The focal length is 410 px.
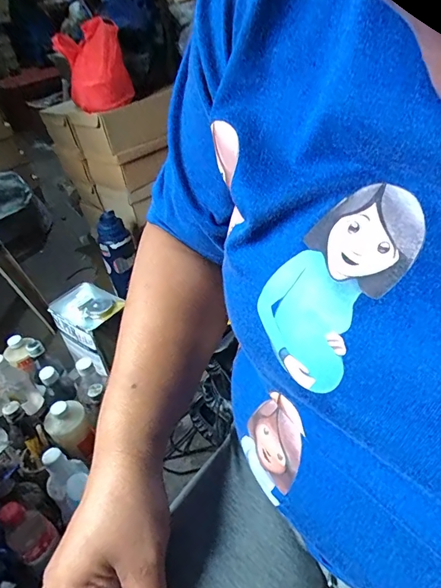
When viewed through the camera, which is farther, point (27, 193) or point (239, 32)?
point (27, 193)

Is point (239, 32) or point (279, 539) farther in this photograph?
point (279, 539)

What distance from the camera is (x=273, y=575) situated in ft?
0.841

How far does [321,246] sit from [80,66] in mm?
1071

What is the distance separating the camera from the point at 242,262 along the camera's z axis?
0.650ft

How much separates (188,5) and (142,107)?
27.8 centimetres

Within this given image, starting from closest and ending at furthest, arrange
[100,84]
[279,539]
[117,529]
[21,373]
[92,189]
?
1. [117,529]
2. [279,539]
3. [21,373]
4. [100,84]
5. [92,189]

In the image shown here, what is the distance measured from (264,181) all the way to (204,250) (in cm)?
13.2

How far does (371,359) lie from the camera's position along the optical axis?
14.8 centimetres

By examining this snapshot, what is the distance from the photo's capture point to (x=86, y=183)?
1.257m

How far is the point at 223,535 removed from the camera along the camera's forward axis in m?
0.273

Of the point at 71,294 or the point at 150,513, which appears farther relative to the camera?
the point at 71,294

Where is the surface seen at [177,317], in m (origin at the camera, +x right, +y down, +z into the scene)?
(-0.032, 0.017, 0.300)

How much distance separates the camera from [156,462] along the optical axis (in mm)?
266

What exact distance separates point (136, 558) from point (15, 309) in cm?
127.4

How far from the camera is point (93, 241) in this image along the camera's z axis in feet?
4.917

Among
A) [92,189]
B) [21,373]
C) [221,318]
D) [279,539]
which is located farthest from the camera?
[92,189]

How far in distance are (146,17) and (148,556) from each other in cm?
120.3

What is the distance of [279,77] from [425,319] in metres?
0.125

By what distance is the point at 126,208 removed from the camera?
1116 mm

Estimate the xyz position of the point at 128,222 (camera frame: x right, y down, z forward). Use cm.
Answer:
(-25.7, -19.9, 113.2)

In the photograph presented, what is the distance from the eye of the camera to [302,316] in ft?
0.551

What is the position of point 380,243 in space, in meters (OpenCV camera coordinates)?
(0.062, -0.020, 0.159)
